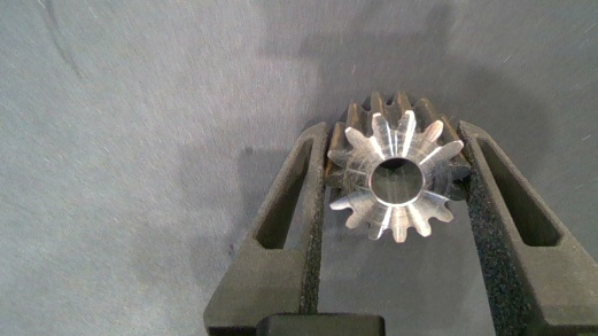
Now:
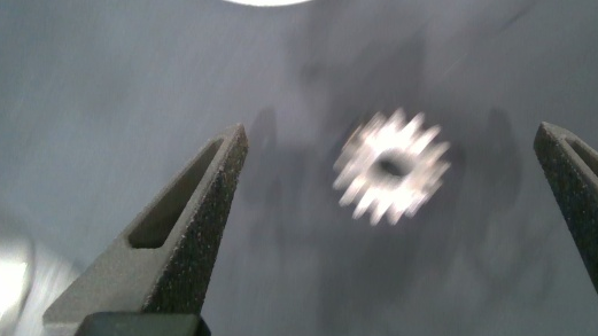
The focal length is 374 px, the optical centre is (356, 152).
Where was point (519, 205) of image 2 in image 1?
hidden
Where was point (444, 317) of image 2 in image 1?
[343, 288]
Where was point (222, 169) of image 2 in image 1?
on the gripper
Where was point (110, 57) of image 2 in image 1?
out of view
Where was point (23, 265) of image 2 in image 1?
out of view
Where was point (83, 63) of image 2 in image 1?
out of view
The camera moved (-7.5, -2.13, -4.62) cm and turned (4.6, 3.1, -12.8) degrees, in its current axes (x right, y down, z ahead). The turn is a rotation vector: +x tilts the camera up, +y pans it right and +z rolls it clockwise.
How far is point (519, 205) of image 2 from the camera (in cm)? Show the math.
Match in image 1: hidden, so can't triangulate
Estimated depth ≈ 17.7 cm
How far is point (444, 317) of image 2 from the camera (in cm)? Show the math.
Match in image 1: (343, 288)
Lens distortion: small
With the camera's turn undone = (343, 288) rotated by (-4.6, -3.1, 12.8) degrees = (288, 315)
Shift in x = 288 - 444 = -156 px
Pixels from centre = 288 - 356 = -68 px
Depth = (focal length · move right - pixels from centre · move ahead) / shift = (374 · (-7.5) - (-68) · (-4.62)) / (-156) = (-2805 - 314.16) / (-156) = -3119.16 / (-156) = 20.0 cm
